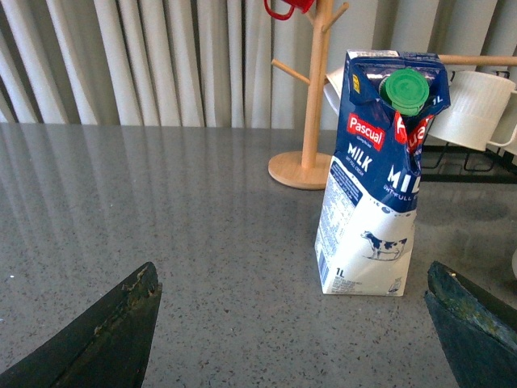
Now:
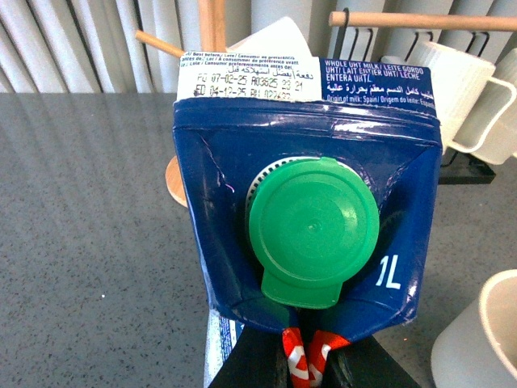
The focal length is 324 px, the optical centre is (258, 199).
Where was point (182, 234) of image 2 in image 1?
[286, 199]
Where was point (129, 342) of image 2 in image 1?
[262, 248]
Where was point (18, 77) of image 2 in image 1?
[150, 114]
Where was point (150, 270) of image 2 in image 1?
[267, 215]
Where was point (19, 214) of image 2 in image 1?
[168, 184]
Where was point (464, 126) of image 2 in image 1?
[498, 129]
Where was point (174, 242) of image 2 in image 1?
[281, 203]
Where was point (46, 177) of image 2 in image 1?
[180, 167]
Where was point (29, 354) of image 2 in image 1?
[196, 248]
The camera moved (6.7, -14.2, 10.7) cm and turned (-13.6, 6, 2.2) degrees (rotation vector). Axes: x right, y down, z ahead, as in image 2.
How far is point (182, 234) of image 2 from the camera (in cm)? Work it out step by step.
Same point in image 1: (286, 199)
Lens distortion: small
Corrected for the turn = (286, 199) rotated by (13.6, -6, -2.2) degrees = (251, 120)
Shift in y = 120 - 234 = -114 px
Pixels from centre = 120 - 199 = -79 px
Depth = (focal length × move down - pixels from centre × move ahead) / shift = (324 × (-14.2) - (-79) × 10.7) / (-114) = (-4600.8 - (-845.3)) / (-114) = -3755.5 / (-114) = 32.9 cm
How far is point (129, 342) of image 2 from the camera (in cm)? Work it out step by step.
Same point in image 1: (262, 248)
Lens distortion: small
Corrected for the turn = (262, 248) rotated by (13.6, -6, -2.2) degrees = (228, 171)
Shift in y = 171 - 342 = -171 px
Pixels from centre = 171 - 199 = -28 px
Depth = (focal length × move down - pixels from centre × move ahead) / shift = (324 × (-14.2) - (-28) × 10.7) / (-171) = (-4600.8 - (-299.6)) / (-171) = -4301.2 / (-171) = 25.2 cm
